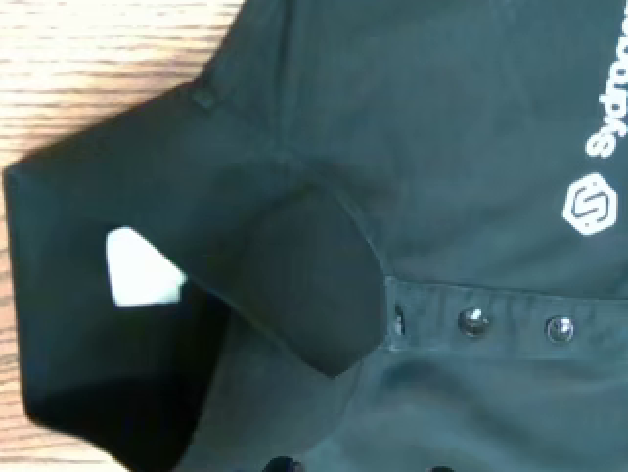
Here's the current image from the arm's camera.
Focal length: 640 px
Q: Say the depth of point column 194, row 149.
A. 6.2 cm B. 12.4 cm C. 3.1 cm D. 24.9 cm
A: D
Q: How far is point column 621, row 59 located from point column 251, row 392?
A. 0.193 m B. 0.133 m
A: A
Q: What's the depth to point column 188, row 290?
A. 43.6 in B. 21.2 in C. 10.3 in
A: C
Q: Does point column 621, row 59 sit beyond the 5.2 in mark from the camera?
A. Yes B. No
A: A
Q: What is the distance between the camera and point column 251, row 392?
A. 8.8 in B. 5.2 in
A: A
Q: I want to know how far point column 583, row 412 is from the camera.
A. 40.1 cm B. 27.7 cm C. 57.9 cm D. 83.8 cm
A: B
